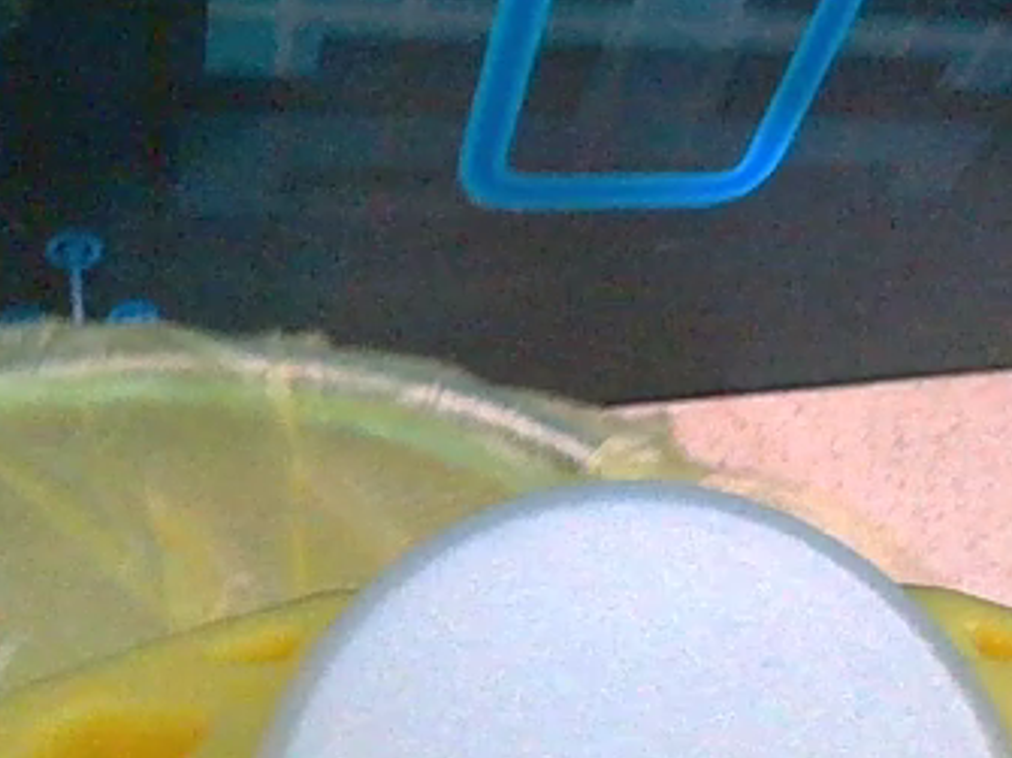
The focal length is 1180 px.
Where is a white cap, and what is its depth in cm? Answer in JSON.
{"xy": [644, 711], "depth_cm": 5.8}
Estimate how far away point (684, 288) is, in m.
0.52
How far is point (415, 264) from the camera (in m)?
0.46
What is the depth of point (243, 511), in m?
0.22
